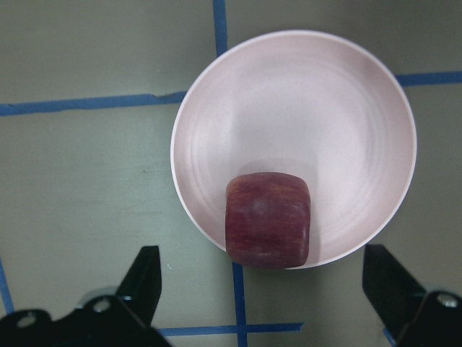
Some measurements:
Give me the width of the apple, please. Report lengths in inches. 2.4 in
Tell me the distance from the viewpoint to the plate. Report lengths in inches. 11.2 in
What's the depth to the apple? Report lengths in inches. 9.2 in
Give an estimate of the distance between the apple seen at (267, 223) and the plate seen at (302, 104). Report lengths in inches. 4.3 in
